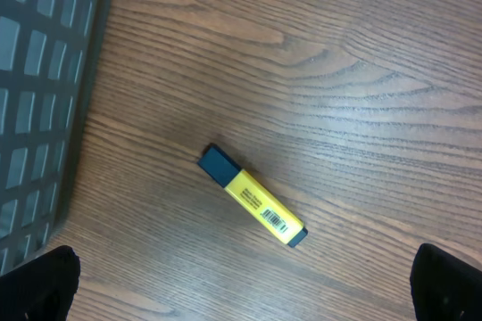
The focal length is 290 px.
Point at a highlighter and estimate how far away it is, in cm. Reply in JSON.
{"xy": [273, 215], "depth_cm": 25.3}
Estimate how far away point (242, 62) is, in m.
0.254
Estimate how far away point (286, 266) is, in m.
0.275
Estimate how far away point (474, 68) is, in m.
0.237
